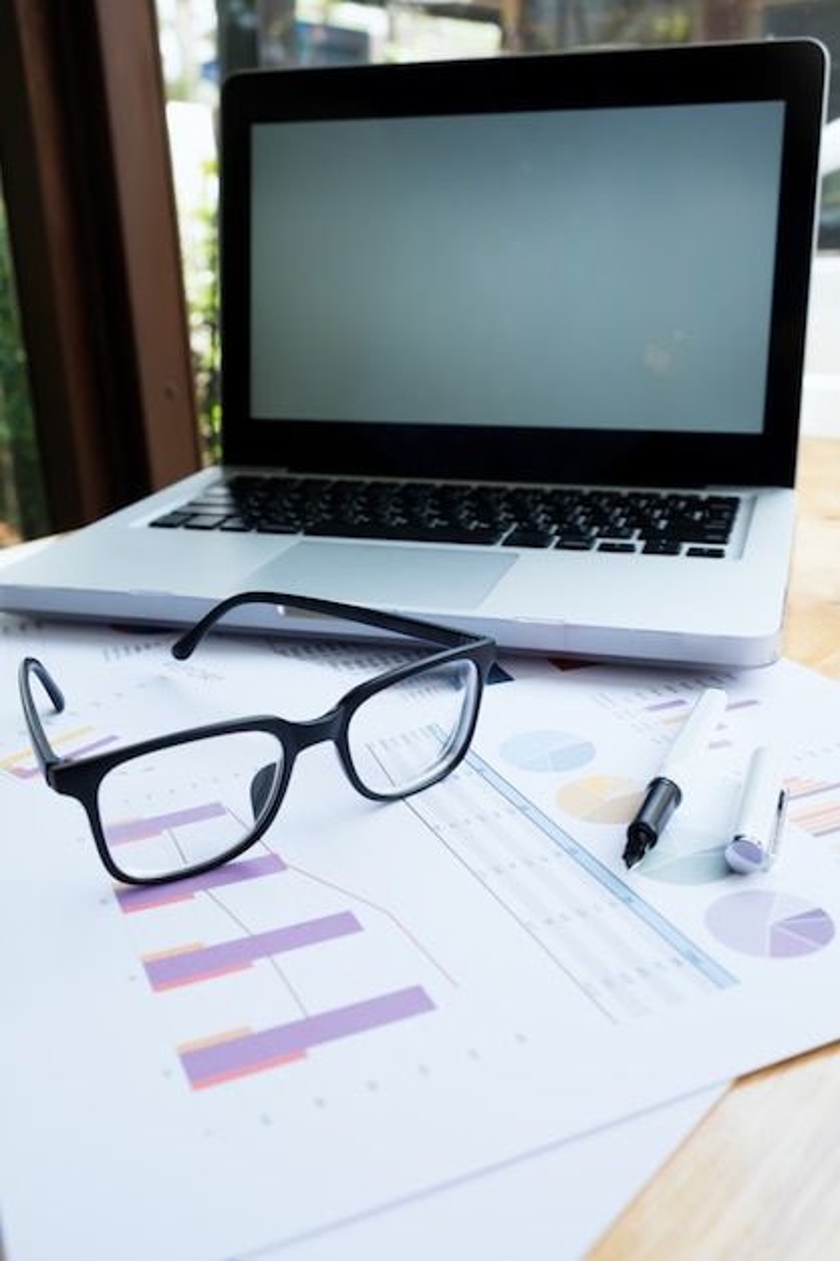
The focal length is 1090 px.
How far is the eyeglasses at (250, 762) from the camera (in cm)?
43.4
